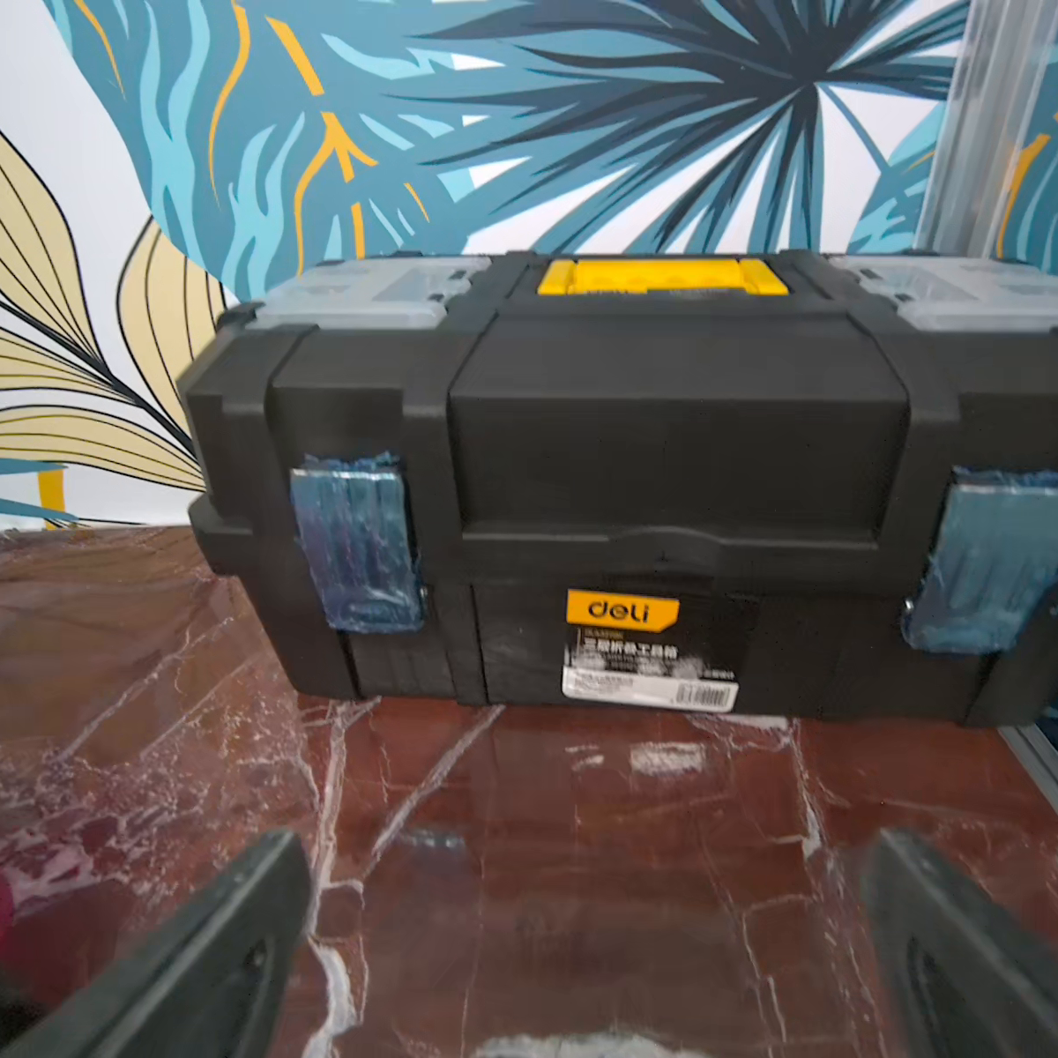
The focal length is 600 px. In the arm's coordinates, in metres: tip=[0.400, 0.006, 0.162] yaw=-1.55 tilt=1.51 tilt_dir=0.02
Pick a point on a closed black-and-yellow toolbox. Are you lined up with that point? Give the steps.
Closed black-and-yellow toolbox: at (666, 486)
Where the gripper would land if lowered vertically: below the picture
Gap right in the picture ≈ 0.031 m
Gap up in the picture ≈ 0.152 m
Picture right, in the arm's axes = (cos(yaw), sin(yaw)) = (cos(-1.55), sin(-1.55)) = (0.021, -1.000)
Picture up, in the arm's axes = (-sin(yaw), cos(yaw)) = (1.000, 0.021)
Move = gap right * picture right + gap up * picture up = 0.031 * (0.021, -1.000) + 0.152 * (1.000, 0.021) = (0.153, -0.028) m
New position = tip + move = (0.400, 0.006) + (0.153, -0.028) = (0.553, -0.022) m
Length of the move = sqrt(0.153^2 + (-0.028)^2) = 0.156 m
Lined up (within 0.02 m)? 0.156 >= 0.02, so no
